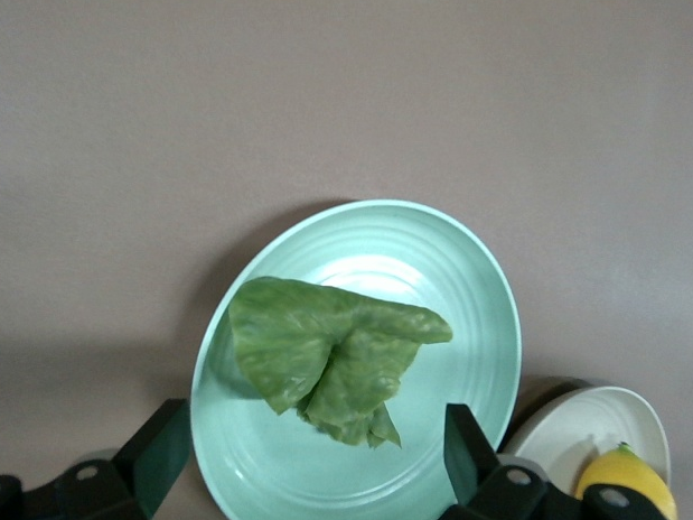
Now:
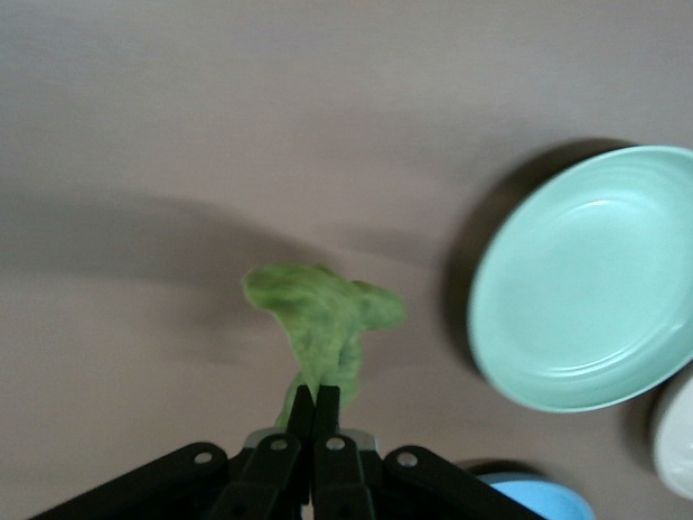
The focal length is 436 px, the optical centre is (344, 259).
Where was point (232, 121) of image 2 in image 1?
out of view
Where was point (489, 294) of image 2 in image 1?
[241, 408]
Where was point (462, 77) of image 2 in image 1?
[167, 135]
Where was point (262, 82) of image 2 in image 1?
out of view
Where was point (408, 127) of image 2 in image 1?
[96, 192]
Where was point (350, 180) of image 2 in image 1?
[10, 264]
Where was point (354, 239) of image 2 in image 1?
[24, 348]
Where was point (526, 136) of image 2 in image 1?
[262, 205]
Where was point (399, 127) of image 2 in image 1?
[82, 191]
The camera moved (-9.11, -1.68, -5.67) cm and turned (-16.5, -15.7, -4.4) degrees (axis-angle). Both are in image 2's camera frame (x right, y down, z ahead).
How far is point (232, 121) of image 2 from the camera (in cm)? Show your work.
Same point in image 1: out of view, so can't triangulate
Estimated depth ~ 24.4 cm
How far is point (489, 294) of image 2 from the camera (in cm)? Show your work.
Same point in image 1: (241, 408)
Lens distortion: small
Without the rotation = (241, 408) rotated by (16.5, 15.7, 4.4) degrees = (360, 271)
Shift in x = 360 - 489 = -129 px
Pixels from centre = 360 - 344 = 16 px
Depth = (focal length * move right - pixels from centre * move ahead) / shift = (436 * (-9.11) - 16 * (-5.67)) / (-129) = (-3971.96 - (-90.72)) / (-129) = -3881.24 / (-129) = 30.1 cm
